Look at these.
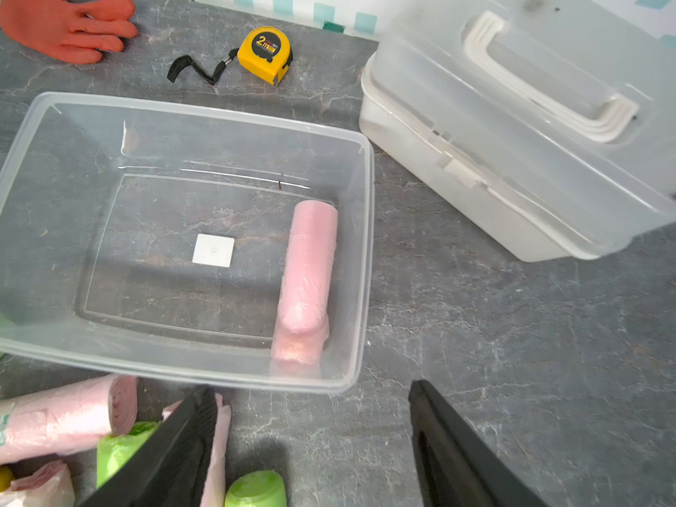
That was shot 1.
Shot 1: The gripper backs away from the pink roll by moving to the right.
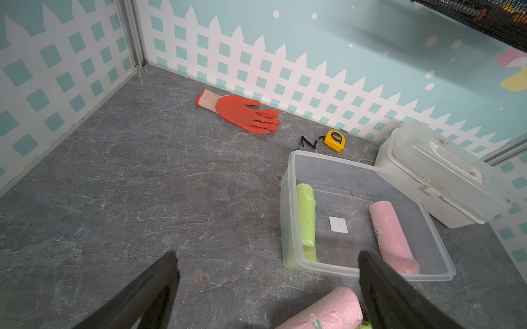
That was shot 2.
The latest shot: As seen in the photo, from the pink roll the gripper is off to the left.
